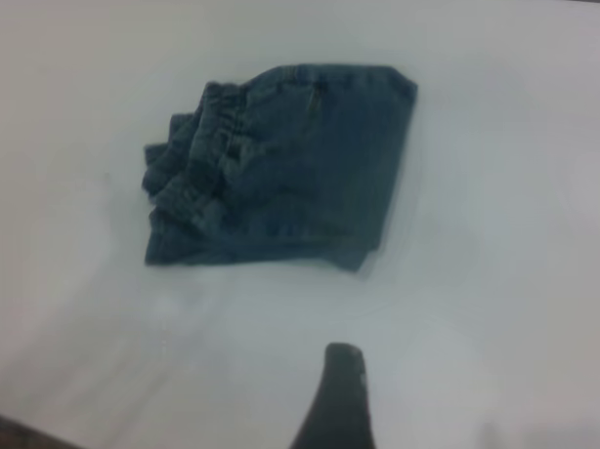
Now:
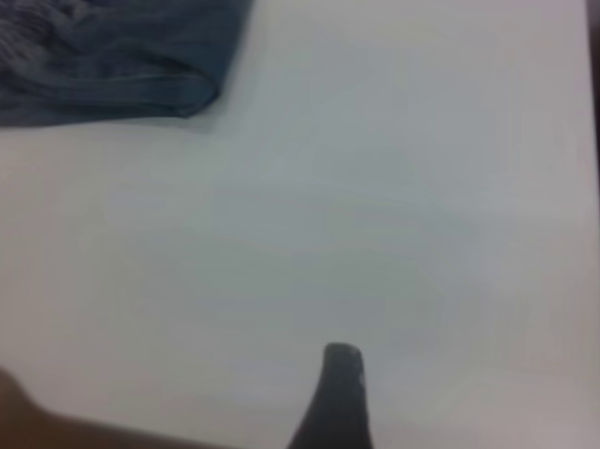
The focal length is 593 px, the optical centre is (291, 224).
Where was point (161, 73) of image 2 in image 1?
[321, 236]
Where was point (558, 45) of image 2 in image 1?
out of view
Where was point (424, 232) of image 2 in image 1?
[585, 418]
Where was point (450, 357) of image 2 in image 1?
out of view
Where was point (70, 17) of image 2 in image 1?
[238, 162]
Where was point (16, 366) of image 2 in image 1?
out of view
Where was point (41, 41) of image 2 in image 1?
[215, 193]
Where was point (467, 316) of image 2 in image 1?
out of view
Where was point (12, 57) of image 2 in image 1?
[192, 214]
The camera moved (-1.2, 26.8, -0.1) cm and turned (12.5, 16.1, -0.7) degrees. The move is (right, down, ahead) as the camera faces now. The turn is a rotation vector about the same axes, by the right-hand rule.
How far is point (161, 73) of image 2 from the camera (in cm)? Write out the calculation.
Match in image 1: (321, 236)
Lens distortion: small
Without the rotation = (321, 236) rotated by (-12.5, -16.1, 0.7) degrees = (149, 370)
Shift in y = 370 - 73 = 297 px
Pixels from centre = 370 - 224 = 146 px
Depth = (focal length * move down - pixels from centre * move ahead) / shift = (593 * 26.8 - 146 * (-0.1)) / 297 = (15892.4 - (-14.6)) / 297 = 15907 / 297 = 53.6 cm
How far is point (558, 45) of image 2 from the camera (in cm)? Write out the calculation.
Match in image 1: out of view, so can't triangulate
Estimated depth ~ 61.5 cm
